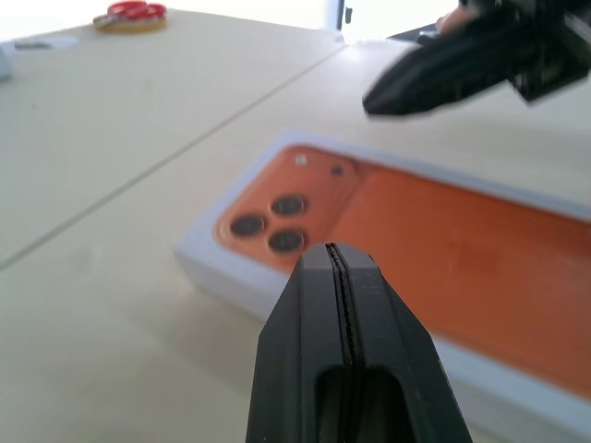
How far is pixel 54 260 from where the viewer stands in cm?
19.1

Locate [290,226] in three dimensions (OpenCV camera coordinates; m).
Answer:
(-0.002, 0.001, 0.157)

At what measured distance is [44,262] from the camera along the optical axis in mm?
190

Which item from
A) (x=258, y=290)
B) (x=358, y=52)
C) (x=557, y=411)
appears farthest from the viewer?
(x=358, y=52)

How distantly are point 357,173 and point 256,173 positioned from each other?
0.050m

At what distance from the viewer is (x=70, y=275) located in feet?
0.601

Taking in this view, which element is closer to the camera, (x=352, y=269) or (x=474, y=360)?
(x=352, y=269)

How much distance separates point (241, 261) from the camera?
0.146m

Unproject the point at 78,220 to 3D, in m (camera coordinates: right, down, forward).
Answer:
(-0.131, -0.002, 0.217)

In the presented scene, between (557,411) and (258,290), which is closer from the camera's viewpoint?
(557,411)

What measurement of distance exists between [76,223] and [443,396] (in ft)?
0.728

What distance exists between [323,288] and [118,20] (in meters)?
0.662

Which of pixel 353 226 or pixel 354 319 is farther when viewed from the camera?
pixel 353 226

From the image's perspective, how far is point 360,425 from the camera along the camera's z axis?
0.062 m

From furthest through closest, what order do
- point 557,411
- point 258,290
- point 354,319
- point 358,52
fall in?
point 358,52 > point 258,290 > point 557,411 > point 354,319

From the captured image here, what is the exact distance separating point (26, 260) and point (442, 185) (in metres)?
0.217

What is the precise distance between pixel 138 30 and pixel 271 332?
65.1 cm

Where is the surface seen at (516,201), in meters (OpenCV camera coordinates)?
(0.098, -0.010, 0.159)

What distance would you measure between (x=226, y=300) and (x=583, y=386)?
132 millimetres

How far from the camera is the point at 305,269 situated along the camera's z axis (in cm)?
7.7

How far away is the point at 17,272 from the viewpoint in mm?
184

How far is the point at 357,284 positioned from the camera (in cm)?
7.3

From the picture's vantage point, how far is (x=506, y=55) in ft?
0.489
